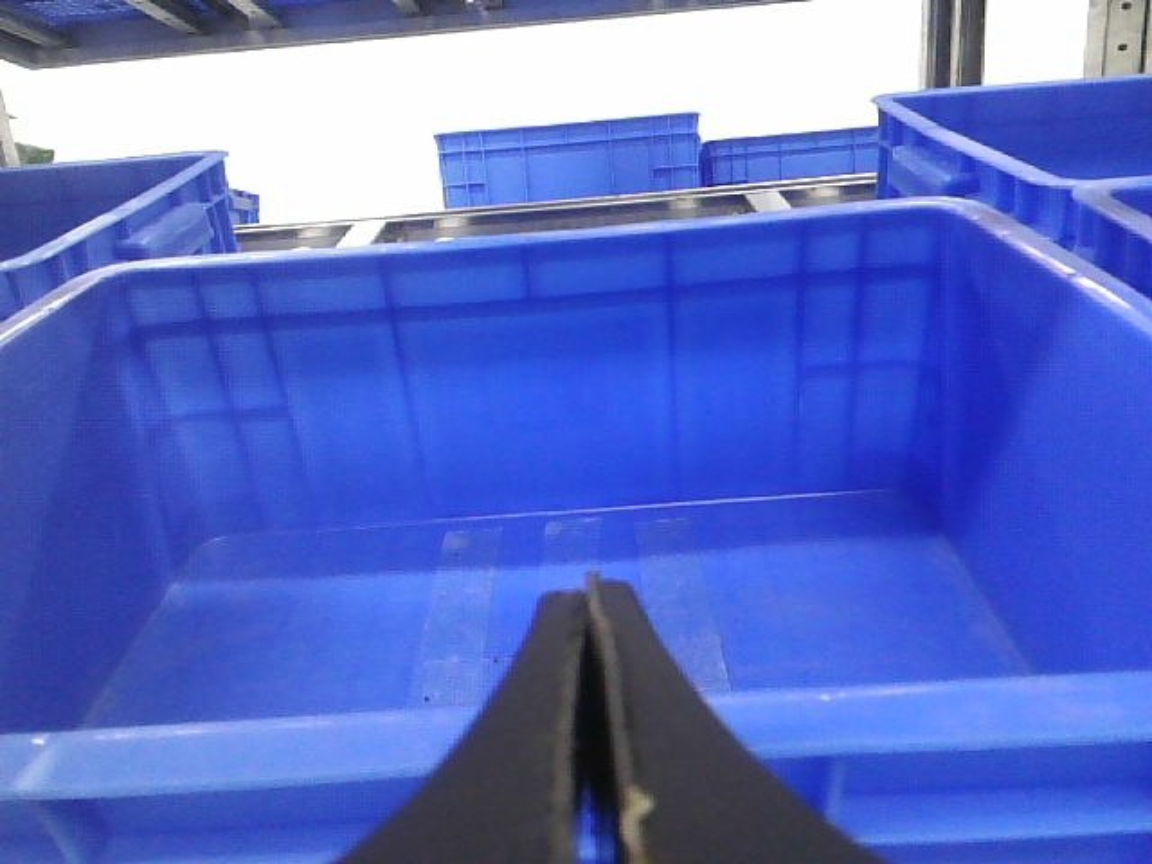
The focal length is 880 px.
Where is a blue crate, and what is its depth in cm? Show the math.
Location: (634, 153)
Opposite edges: (441, 171), (699, 149)
Apparent size = √((699 - 441)² + (171 - 149)²) = 259 px
Physical size ≈ 43.2 cm
Depth = focal length · physical size / apparent size = 880 · 43.2 / 259 = 146.8 cm
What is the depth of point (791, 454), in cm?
48.1
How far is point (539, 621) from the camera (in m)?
0.102
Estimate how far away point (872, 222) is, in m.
0.427
